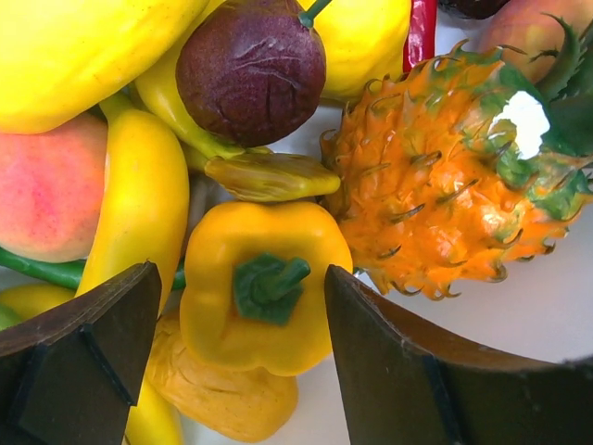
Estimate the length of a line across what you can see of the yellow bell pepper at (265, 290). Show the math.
Real span: about 6.3 cm
Edge pixels: (257, 367), (274, 205)
Span in the image = sqrt((274 - 257)^2 + (367 - 205)^2) = 163 px
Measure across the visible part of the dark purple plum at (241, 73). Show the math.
Real span: about 5.5 cm
Edge pixels: (176, 73), (325, 73)
Span in the image = 325 - 176 = 149 px
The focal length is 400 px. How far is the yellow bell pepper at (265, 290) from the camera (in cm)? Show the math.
Depth = focal length * real span / span in the image = 400 * 6.3 / 163 = 15.5 cm
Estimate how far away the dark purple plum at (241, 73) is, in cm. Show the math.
Depth = focal length * real span / span in the image = 400 * 5.5 / 149 = 14.8 cm
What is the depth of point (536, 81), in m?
0.15
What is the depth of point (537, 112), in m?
0.14
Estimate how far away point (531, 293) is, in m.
0.17
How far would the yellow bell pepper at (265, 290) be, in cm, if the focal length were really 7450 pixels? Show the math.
Depth = focal length * real span / span in the image = 7450 * 6.3 / 163 = 287.9 cm
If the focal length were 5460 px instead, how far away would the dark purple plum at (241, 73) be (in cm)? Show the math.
Depth = focal length * real span / span in the image = 5460 * 5.5 / 149 = 201.5 cm
